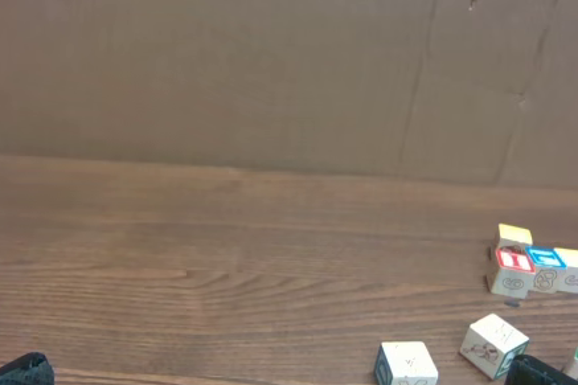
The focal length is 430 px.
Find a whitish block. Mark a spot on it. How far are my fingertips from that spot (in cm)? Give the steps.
Where the fingertips would meet: pixel (267, 378), depth ≈ 9.5 cm
Whitish block: pixel (405, 368), depth ≈ 27.7 cm
Ahead = object depth − fingertip depth = 27.7 − 9.5 = 18.2 cm
Right of the fingertips ≈ 8.7 cm
Down from the fingertips ≈ 5.8 cm
Straight-line distance = √(ahead² + right² + down²) = √(18.2² + 8.7² + 5.8²) = 21.0 cm
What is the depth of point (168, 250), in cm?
42.8
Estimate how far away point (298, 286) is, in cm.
39.1
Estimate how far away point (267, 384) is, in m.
0.30
